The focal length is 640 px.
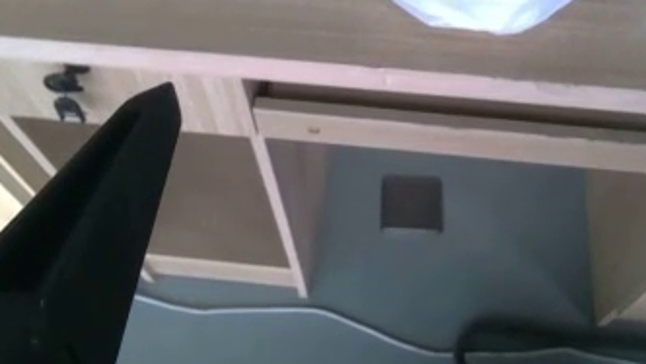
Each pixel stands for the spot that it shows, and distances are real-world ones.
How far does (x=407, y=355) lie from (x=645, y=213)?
432 mm

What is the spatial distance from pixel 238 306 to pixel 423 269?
32.0cm

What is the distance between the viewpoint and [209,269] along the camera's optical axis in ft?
3.557

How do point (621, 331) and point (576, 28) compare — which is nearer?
point (576, 28)

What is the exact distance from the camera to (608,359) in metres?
1.052

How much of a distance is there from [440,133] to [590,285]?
0.677 metres

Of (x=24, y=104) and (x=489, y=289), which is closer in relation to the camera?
(x=24, y=104)

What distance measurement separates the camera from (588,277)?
43.90 inches

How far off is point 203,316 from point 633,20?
848mm

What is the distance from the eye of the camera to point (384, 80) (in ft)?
1.588

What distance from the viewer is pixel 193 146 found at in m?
1.130

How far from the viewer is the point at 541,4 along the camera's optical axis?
0.453 metres

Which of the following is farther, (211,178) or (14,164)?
(211,178)

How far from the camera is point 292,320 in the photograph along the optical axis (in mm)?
1111

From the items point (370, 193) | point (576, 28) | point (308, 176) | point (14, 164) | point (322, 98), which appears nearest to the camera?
point (576, 28)

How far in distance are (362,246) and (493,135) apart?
0.627 m

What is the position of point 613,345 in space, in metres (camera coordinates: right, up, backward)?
(0.473, -0.266, -1.060)

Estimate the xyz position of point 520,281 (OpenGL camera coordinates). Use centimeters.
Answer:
(33.8, -17.0, -111.8)

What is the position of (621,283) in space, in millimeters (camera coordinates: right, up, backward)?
(440, -149, -952)

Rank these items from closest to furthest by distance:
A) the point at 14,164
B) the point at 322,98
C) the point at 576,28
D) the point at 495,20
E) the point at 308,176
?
the point at 495,20, the point at 576,28, the point at 322,98, the point at 14,164, the point at 308,176

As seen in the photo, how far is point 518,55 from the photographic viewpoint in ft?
1.564

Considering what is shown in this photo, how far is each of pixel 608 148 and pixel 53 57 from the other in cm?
46.5

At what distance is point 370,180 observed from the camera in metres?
1.225
